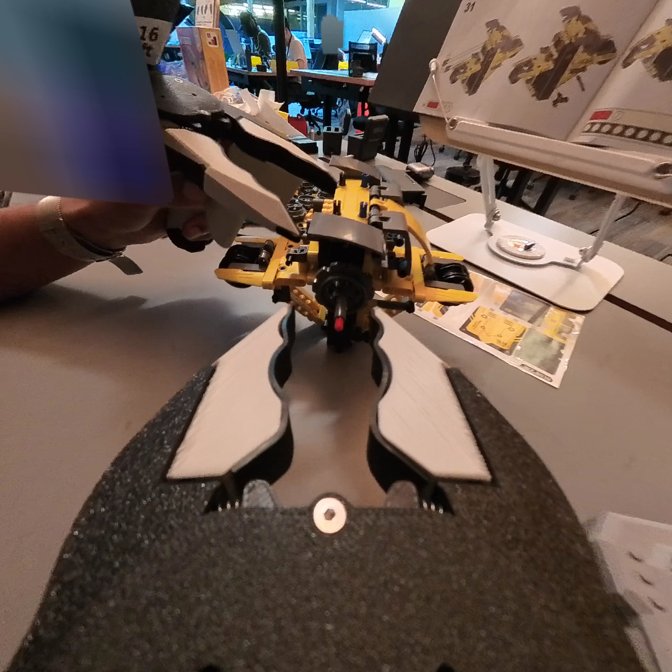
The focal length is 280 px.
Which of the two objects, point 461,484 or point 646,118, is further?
point 646,118

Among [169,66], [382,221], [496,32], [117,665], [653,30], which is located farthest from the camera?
[169,66]

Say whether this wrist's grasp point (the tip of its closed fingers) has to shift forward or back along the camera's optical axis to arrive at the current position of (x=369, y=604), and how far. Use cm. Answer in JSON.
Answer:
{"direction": "back", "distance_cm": 11.1}

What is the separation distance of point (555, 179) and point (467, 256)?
1.77 meters

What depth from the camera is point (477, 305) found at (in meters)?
0.31

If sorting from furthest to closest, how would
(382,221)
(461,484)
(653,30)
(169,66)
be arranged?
(169,66), (653,30), (382,221), (461,484)

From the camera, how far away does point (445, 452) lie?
0.07m

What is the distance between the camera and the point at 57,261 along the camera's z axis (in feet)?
0.84

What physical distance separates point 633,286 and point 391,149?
2.60 m

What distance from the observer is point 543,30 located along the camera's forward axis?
25.0 cm

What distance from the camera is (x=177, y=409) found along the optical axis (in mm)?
78

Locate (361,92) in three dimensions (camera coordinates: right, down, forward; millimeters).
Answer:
(194, -1842, 2130)

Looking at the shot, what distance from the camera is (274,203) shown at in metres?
0.17

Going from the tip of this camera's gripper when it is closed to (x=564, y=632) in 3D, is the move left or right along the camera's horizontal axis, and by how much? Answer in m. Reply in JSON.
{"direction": "right", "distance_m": 0.032}

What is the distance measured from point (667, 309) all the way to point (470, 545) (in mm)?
455

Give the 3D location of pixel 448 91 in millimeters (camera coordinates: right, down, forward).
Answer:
(128, -278, 321)

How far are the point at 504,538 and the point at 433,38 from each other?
0.49 meters

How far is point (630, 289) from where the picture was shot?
34.8cm

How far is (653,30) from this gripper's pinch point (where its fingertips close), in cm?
31.8

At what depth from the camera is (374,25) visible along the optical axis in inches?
187.99

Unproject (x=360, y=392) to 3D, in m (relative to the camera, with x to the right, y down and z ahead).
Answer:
(0.020, 0.045, 0.226)

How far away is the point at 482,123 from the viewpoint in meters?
0.29

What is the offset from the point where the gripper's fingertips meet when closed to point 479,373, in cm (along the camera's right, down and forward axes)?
(12.4, 4.7, 9.2)

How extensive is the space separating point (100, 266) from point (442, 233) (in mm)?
457

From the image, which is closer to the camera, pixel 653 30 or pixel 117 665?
pixel 117 665

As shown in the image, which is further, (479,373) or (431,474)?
(479,373)

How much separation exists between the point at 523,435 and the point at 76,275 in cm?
46.7
